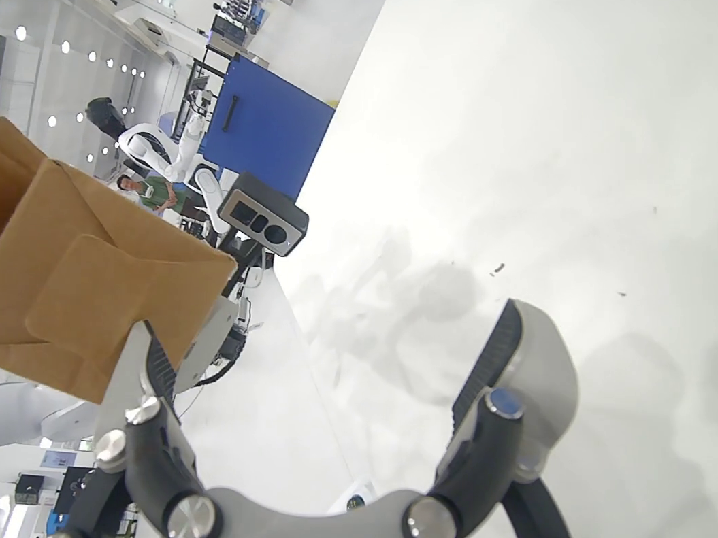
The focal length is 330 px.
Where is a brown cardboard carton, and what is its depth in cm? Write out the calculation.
Pixel: (82, 262)
Edges: (44, 383), (142, 207)
Size in pixels = sqrt((142 - 44)^2 + (383 - 207)^2) = 201 px
Physical size ≈ 8.0 cm
Distance from the camera = focal length * physical size / size in pixels = 330 * 8.0 / 201 = 13.1 cm
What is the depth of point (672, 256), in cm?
15.9
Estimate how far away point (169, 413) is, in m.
0.083
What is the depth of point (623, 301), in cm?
17.4
